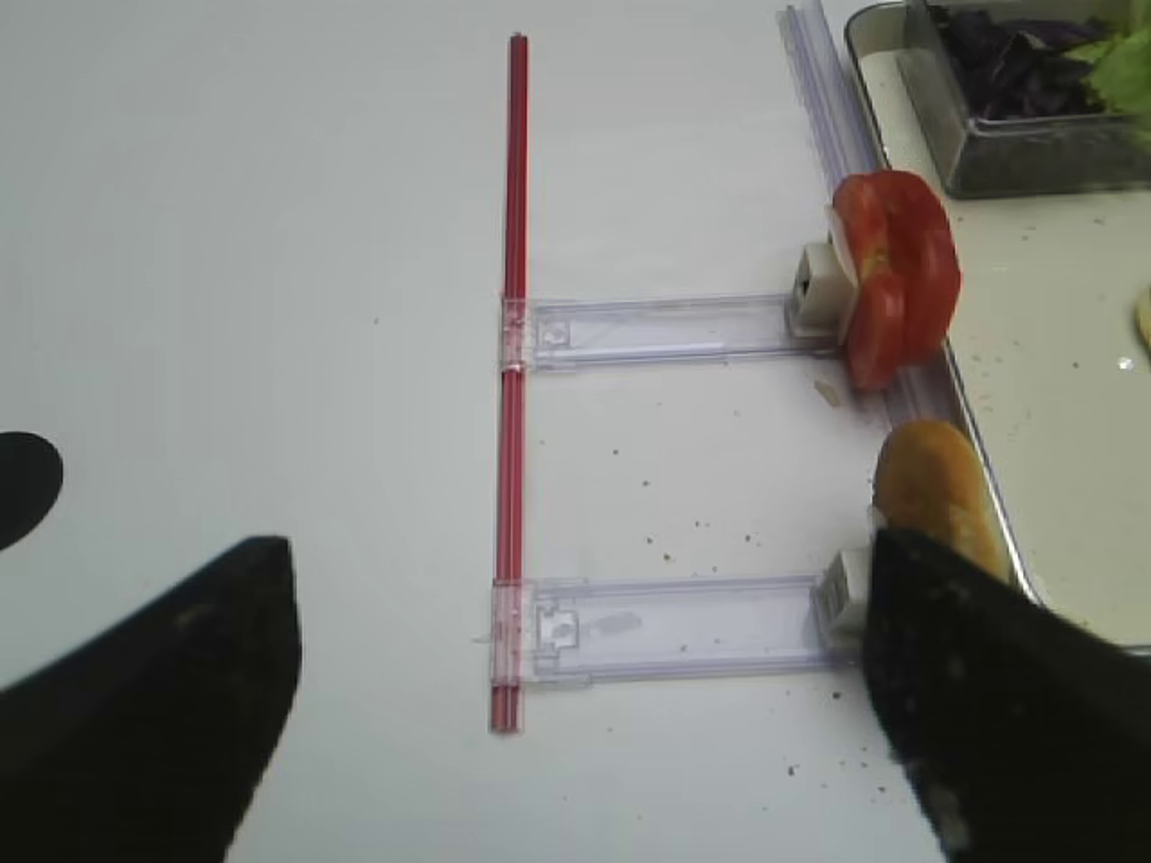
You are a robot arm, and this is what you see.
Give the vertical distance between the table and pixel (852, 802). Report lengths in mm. 0
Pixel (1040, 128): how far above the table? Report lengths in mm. 43
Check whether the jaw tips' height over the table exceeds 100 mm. Yes
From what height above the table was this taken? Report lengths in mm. 329
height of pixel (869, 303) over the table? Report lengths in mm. 50
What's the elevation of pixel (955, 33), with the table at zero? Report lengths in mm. 33
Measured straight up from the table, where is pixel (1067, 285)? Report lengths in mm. 0
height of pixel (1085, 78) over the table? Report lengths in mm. 33
